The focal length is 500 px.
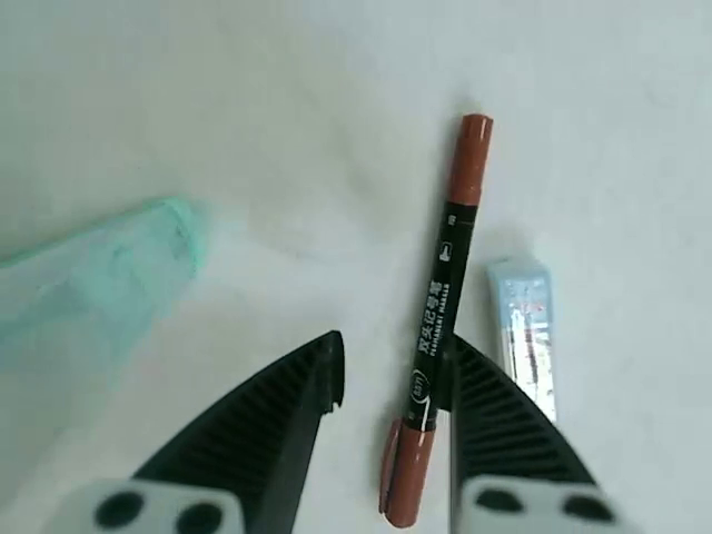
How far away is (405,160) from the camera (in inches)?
5.59

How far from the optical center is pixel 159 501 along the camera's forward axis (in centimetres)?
7.3

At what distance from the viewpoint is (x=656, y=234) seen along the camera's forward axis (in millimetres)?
151

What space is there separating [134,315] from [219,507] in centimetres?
9.8

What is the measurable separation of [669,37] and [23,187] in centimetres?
18.1

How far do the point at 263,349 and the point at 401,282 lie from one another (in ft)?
0.16

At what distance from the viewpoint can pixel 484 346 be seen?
0.16 meters

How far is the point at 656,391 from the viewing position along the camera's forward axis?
0.17 metres

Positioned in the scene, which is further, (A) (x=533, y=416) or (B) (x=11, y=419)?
(B) (x=11, y=419)

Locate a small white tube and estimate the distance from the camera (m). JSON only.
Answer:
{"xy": [522, 335], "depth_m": 0.157}

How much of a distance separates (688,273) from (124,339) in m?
0.18

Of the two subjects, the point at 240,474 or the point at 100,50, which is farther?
the point at 100,50

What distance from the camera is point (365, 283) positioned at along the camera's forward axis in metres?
0.15

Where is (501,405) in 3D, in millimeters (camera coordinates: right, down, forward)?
(27, 28, 103)

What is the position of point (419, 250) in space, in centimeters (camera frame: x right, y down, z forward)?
(1.6, -0.5, 15.1)

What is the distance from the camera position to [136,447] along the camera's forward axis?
0.17m

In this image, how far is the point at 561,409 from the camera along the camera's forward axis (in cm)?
17.0
